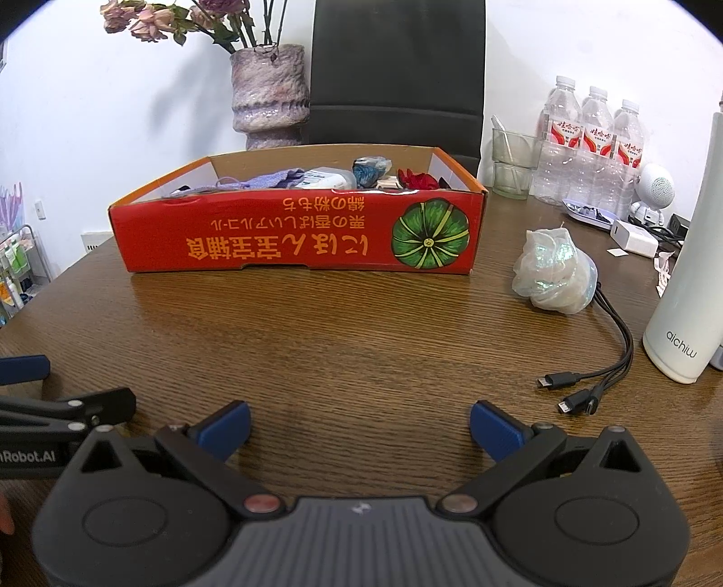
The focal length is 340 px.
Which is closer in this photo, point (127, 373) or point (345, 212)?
point (127, 373)

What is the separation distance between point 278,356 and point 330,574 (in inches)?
6.35

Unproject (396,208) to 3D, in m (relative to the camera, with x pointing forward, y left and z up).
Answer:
(0.227, -0.024, 0.082)

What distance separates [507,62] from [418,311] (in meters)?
0.497

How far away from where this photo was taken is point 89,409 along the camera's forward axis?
0.115 meters

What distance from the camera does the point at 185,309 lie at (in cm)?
22.9

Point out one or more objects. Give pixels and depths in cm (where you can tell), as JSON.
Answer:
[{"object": "white tub", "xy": [327, 179], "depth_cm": 34.5}, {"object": "purple cloth", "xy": [266, 179], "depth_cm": 29.7}, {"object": "tall white flask", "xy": [687, 280]}, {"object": "red flower", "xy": [418, 179], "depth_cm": 29.5}]

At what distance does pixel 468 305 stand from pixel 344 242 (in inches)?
4.04

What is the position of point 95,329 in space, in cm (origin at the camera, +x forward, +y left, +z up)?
(21.1, 21.8, -0.4)

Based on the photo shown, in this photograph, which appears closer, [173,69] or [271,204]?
[271,204]

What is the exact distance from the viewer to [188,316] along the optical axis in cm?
22.2

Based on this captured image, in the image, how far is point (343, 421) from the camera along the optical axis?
157mm

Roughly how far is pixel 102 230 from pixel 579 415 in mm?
1273

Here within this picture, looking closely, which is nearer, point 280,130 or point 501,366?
point 501,366

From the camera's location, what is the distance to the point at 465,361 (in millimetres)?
189

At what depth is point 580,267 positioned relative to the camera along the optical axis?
19.3cm

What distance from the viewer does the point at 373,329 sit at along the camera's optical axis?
0.212 meters

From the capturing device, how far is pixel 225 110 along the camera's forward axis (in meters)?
0.556
